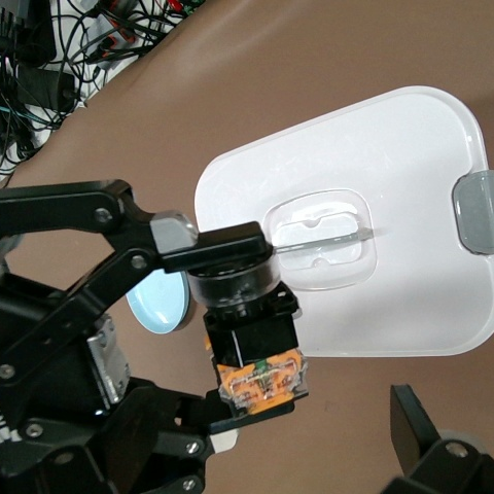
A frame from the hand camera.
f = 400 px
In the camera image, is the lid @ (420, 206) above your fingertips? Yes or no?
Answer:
yes
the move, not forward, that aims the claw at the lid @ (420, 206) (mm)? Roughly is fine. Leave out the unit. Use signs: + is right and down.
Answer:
[117, -75]
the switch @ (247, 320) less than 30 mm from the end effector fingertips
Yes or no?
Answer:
no
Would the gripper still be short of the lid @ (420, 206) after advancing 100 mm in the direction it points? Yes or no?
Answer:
yes
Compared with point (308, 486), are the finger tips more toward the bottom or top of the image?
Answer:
top
